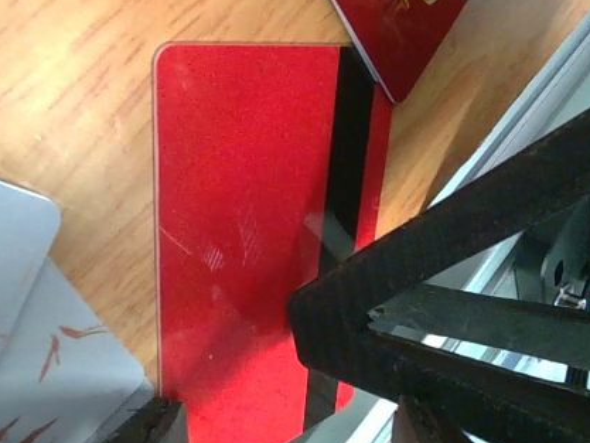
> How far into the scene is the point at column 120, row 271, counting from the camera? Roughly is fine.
8 cm
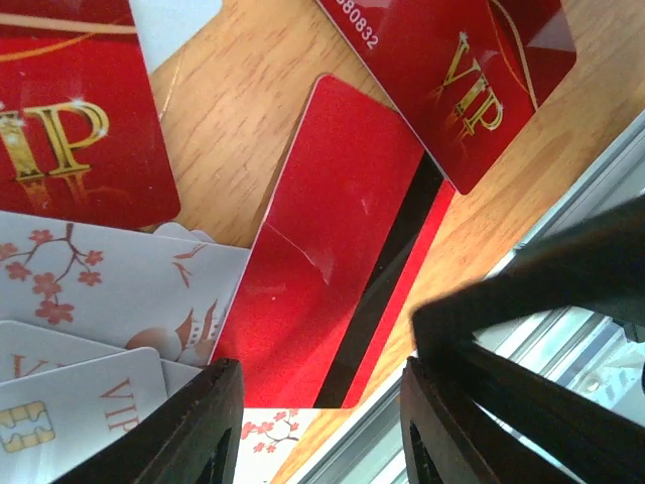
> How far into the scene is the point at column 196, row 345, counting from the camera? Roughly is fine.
9 cm
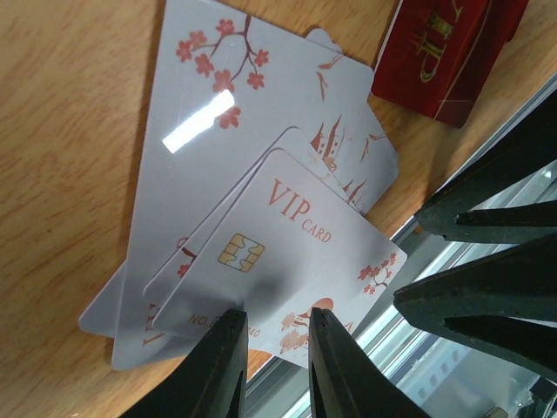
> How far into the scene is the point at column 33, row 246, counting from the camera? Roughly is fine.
6 cm
